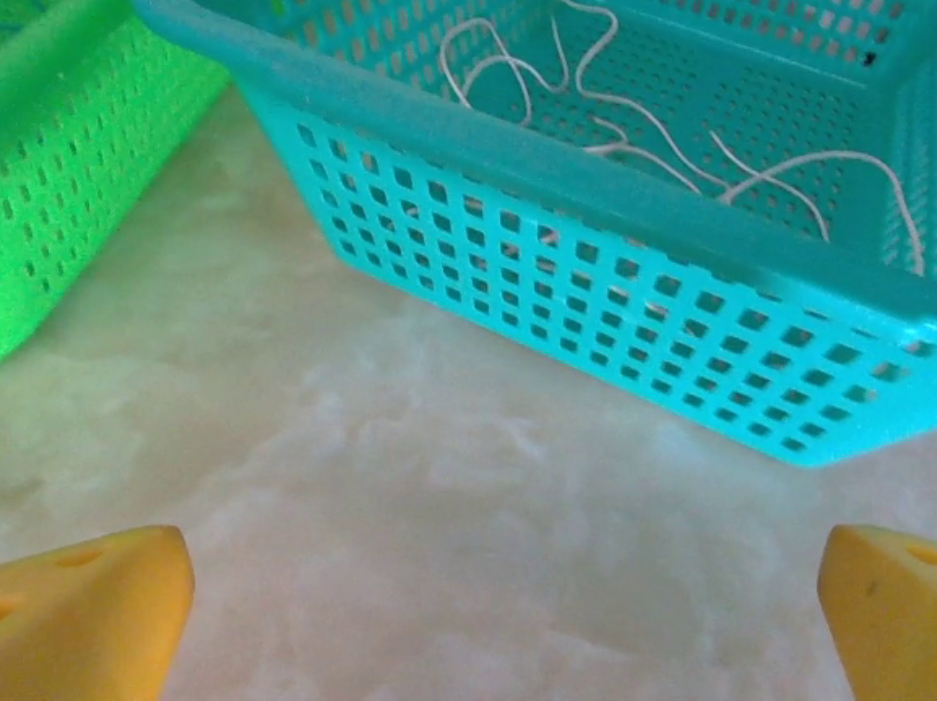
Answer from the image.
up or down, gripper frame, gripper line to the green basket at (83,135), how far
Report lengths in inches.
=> 1.5 inches up
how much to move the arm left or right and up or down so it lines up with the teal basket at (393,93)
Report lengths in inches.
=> 0.9 inches left, 2.2 inches up
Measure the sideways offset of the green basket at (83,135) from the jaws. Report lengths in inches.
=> 5.0 inches left
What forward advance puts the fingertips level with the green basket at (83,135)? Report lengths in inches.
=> 5.0 inches
